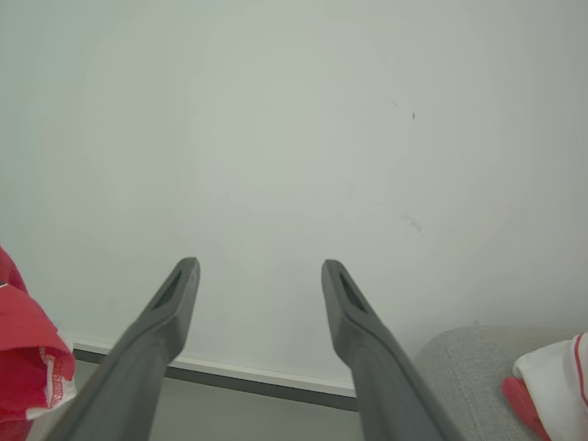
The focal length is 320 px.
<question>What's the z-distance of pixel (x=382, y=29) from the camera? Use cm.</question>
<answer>44.6 cm.</answer>
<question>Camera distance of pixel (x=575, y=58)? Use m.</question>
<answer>The camera is 0.421 m from pixel (x=575, y=58).</answer>
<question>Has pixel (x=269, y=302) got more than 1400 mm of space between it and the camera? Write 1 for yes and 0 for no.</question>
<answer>0</answer>
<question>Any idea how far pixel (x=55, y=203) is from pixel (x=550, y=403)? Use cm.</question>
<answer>Roughly 82.4 cm.</answer>
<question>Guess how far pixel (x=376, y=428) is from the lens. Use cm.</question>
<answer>About 6.2 cm.</answer>
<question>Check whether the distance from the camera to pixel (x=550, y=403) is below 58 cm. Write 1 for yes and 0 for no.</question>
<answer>1</answer>
